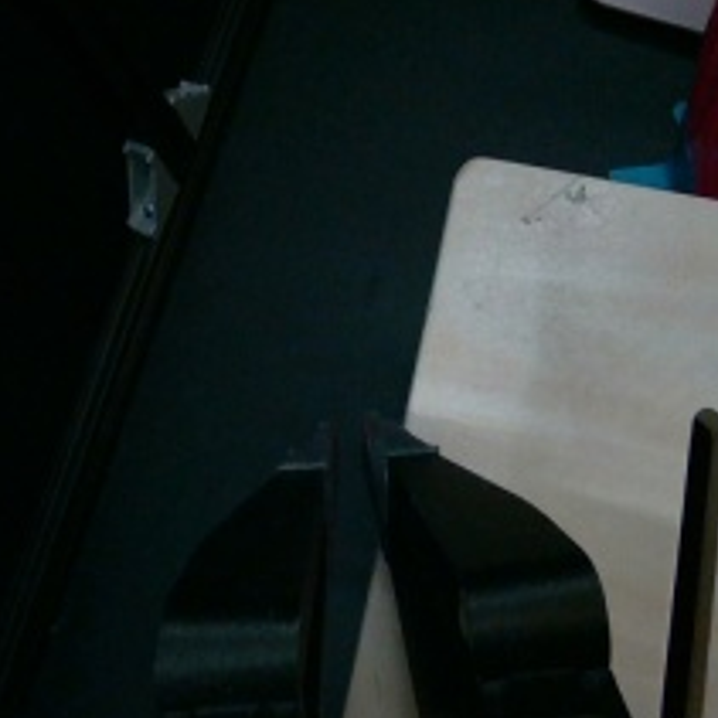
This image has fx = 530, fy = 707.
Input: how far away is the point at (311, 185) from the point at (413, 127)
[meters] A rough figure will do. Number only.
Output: 0.07
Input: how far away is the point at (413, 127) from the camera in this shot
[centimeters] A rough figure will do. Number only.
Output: 34
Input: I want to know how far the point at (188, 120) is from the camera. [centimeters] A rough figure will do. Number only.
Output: 35
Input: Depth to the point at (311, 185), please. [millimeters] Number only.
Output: 349
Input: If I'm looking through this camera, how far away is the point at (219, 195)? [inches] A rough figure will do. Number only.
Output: 14
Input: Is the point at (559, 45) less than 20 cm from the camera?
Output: No
